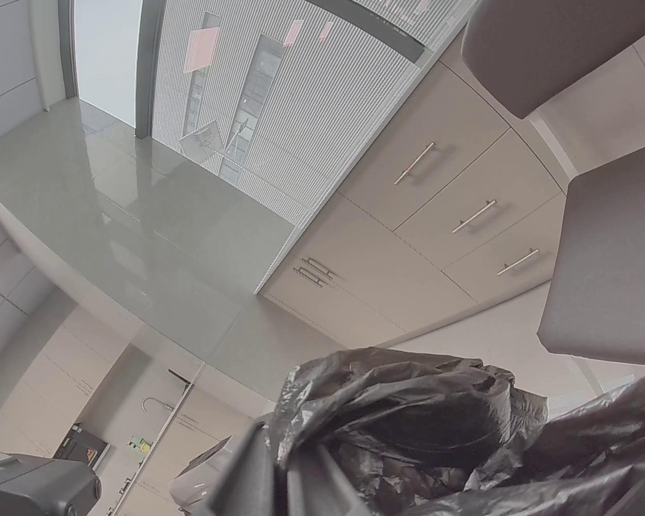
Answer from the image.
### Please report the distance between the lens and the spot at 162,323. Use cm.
104.2 centimeters

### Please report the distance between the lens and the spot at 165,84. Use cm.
122.2 centimeters

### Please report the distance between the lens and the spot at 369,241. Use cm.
90.5 centimeters

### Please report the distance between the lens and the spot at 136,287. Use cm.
105.4 centimeters

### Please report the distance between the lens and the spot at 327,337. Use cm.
145.7 centimeters

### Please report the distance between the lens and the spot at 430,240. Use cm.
82.1 centimeters

